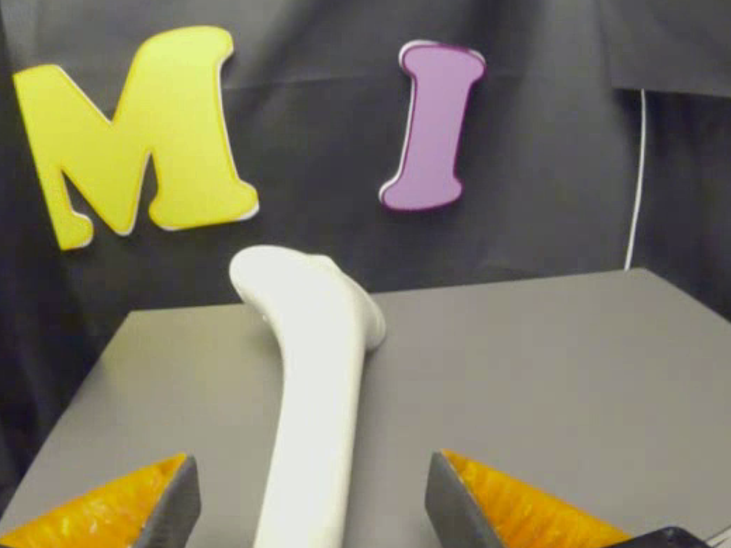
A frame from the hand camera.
Along the viewing direction, how far away is point x=581, y=7? [inches] Tell me briefly.

Maybe 21.3 in.

Which sits further from the lens, point x=377, y=208 or point x=107, y=423? Tell me briefly.

point x=377, y=208

How far into the scene is the white garment steamer at x=308, y=434, counting from the camera? [inches] Tell me briefly.

6.5 in, roughly.

How far from the camera would you say the grey table at x=603, y=392 is? [inches] Answer in a sentence.

The camera is 9.8 in from the grey table at x=603, y=392.

